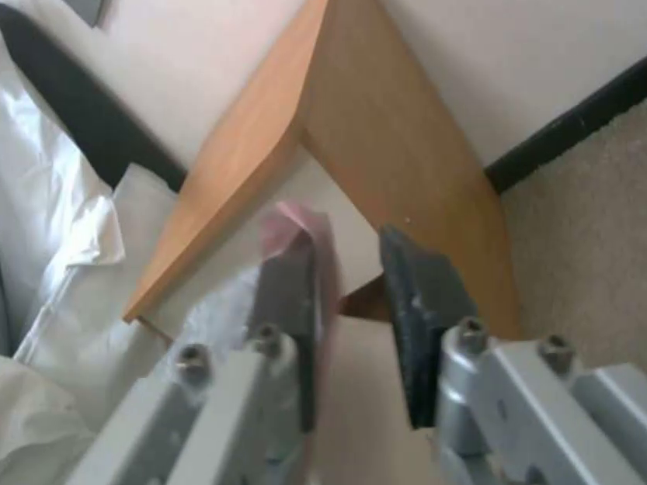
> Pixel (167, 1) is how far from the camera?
Looks like 62.1 cm.
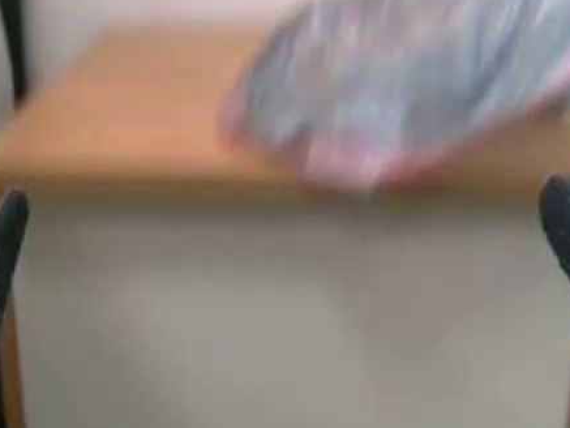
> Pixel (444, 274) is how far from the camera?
Looks like 41.7 cm.
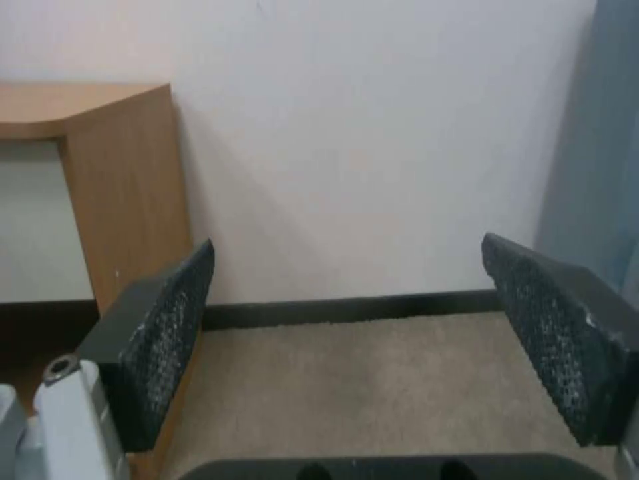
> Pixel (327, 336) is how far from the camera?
Looks like 79.2 cm.
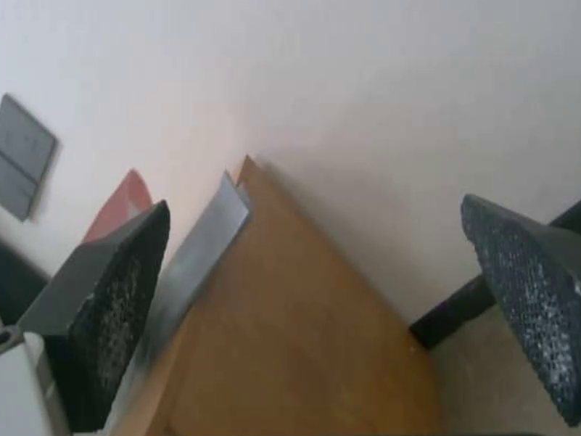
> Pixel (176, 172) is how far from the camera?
Looks like 56.7 cm.
